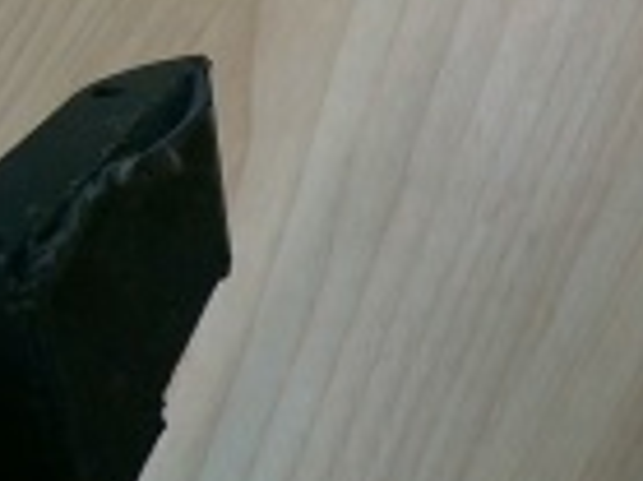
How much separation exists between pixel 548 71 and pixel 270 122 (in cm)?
5.1

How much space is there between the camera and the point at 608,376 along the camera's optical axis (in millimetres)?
145

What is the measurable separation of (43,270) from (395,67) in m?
0.110

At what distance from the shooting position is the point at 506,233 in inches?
6.22

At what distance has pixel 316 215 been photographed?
174 mm

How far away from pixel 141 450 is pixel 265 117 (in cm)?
10.4

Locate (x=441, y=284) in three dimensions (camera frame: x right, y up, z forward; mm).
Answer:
(20, -7, 161)

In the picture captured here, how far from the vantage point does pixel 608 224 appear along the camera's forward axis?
15.1 centimetres

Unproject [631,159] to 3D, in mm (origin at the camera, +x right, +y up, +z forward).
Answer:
(49, 13, 151)

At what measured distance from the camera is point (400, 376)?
16.0 centimetres

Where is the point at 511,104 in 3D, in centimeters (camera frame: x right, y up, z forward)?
(3.2, 2.3, 16.3)

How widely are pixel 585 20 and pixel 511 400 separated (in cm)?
6.3

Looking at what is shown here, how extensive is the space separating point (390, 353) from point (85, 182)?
8.8cm

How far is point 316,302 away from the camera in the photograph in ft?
0.558

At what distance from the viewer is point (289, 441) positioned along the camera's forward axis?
166mm

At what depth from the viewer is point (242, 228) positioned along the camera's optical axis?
18.1 centimetres

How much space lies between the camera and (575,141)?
156 millimetres
